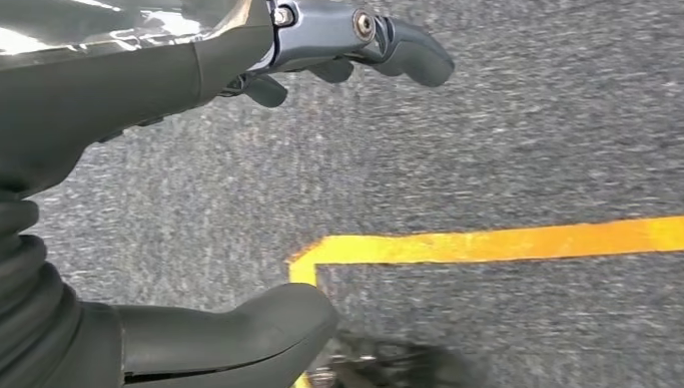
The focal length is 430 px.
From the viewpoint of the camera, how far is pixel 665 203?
1.113 ft

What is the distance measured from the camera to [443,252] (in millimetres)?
372

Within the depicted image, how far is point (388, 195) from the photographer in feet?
1.27

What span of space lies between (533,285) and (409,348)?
0.378 feet

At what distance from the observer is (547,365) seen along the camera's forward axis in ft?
1.13

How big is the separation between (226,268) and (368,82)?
22.1 cm

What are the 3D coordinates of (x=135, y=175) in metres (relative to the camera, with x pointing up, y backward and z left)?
(0.019, -0.451, 0.216)

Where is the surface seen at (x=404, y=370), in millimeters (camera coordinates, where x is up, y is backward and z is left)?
(-148, -367, -52)

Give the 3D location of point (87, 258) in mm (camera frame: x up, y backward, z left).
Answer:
(-67, -451, 266)

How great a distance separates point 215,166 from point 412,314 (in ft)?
0.77

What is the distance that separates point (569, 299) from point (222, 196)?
321mm

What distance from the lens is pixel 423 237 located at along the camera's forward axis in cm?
37.7

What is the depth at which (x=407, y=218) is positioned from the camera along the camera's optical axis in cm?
38.1

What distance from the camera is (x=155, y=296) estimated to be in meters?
0.43

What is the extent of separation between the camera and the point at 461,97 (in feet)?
1.26

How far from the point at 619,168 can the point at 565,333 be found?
14.0 cm

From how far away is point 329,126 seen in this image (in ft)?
1.34

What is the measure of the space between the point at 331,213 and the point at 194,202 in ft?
0.47
